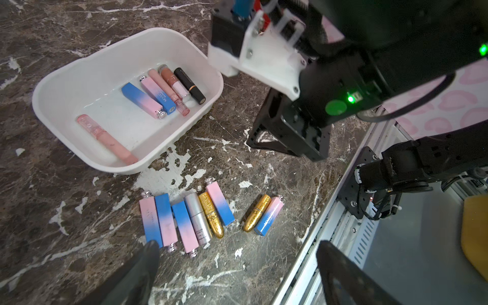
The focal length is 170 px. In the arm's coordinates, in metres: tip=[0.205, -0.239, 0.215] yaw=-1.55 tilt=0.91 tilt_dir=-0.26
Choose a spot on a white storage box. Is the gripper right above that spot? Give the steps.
White storage box: at (80, 62)
Where the gripper would land: (196, 235)
Error right in the image ≈ -0.187 m
Error up in the image ≈ 0.210 m
Image right, in the arm's axes = (cos(yaw), sin(yaw)) = (cos(-1.55), sin(-1.55)) = (0.021, -1.000)
Image up, in the arm's axes = (-sin(yaw), cos(yaw)) = (1.000, 0.021)
Move = error right × image right + error up × image up = -0.187 × (0.021, -1.000) + 0.210 × (1.000, 0.021) = (0.206, 0.191) m
Goal = tip + move = (0.205, -0.239) + (0.206, 0.191) = (0.411, -0.048) m
Length of the move = √(0.206² + 0.191²) = 0.281 m
Lined up (within 0.02 m)? 0.281 ≥ 0.02, so no
